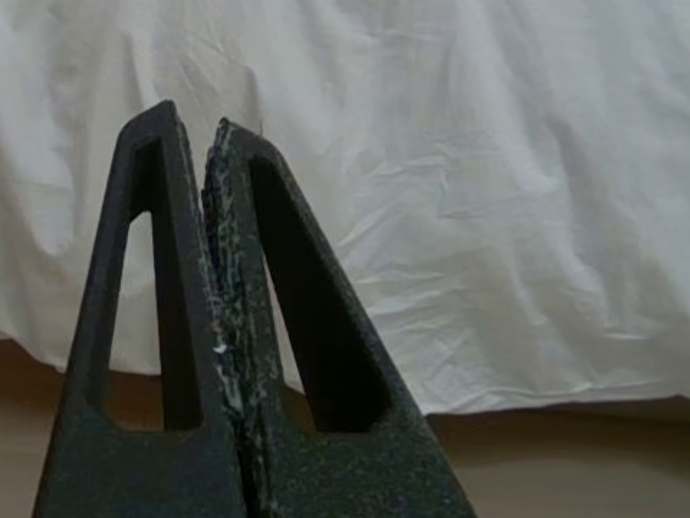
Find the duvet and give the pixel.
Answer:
(505, 29)

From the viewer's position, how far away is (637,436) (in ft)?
3.654

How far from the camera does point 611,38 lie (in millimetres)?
759

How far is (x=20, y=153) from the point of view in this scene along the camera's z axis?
719 millimetres

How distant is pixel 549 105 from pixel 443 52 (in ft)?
0.302

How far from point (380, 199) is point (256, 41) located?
0.158 m

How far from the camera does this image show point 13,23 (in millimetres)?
719

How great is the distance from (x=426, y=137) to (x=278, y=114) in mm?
118

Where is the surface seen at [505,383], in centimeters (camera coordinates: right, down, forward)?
(13.2, 10.6, 87.0)

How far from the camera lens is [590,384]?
2.942 ft

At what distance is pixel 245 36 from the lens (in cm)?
71.8

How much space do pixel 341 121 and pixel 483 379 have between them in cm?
26.9

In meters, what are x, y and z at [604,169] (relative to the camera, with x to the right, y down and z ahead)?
(0.196, -0.072, 0.783)

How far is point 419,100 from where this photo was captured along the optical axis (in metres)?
0.747

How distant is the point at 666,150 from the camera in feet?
2.585
